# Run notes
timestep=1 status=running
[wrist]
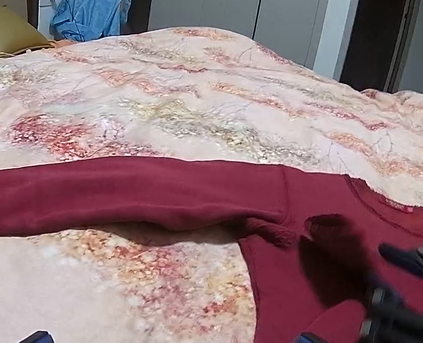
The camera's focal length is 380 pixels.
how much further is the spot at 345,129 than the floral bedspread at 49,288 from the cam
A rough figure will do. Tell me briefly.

Close to 595 millimeters.

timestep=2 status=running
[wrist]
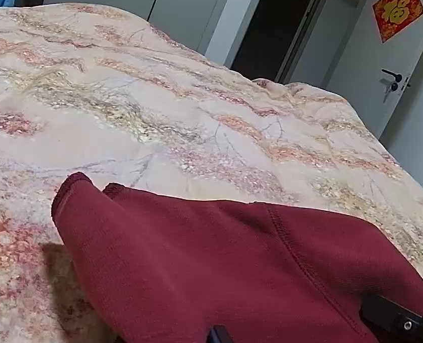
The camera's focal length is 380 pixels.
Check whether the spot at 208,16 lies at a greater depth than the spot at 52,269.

Yep.

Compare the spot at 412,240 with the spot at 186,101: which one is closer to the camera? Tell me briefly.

The spot at 412,240 is closer.

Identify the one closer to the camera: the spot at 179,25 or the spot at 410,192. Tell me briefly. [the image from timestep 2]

The closer one is the spot at 410,192.

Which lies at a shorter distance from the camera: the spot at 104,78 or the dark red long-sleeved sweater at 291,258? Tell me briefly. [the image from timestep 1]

That would be the dark red long-sleeved sweater at 291,258.

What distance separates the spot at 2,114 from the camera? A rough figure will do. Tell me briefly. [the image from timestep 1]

About 534 millimeters.

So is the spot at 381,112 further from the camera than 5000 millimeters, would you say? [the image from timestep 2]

Nope.

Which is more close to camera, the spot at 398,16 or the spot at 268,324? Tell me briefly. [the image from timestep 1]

the spot at 268,324

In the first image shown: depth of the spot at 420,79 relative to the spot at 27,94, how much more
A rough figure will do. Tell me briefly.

By about 2853 millimeters.

